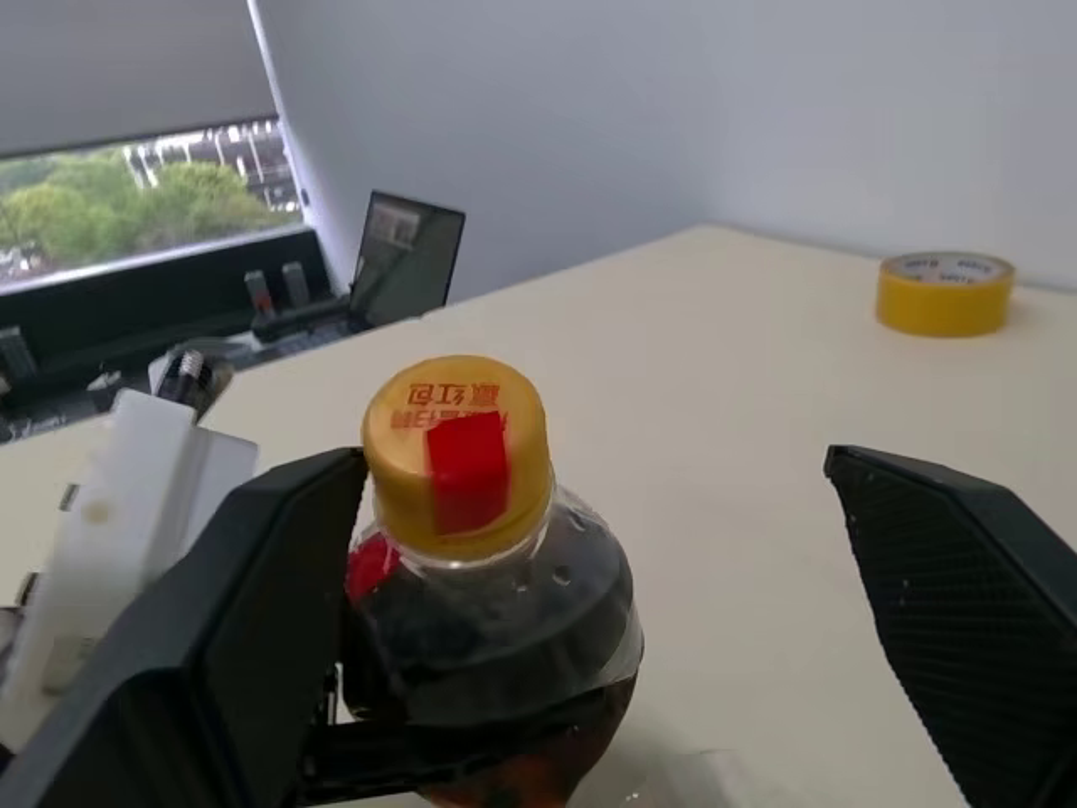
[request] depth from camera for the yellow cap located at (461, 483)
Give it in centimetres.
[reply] 9.2 cm
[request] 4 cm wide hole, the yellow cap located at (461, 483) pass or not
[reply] Yes
